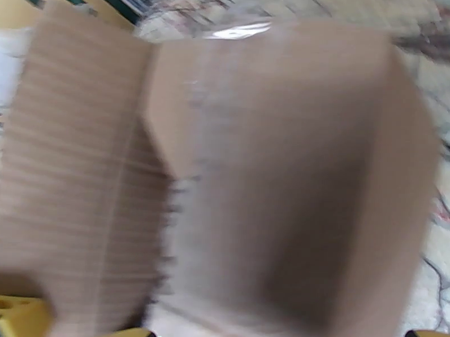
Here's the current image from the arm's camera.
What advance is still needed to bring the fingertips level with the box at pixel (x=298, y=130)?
~5.2cm
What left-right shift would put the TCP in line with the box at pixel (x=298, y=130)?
right 0.3cm
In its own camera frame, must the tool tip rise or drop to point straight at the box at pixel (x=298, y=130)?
up
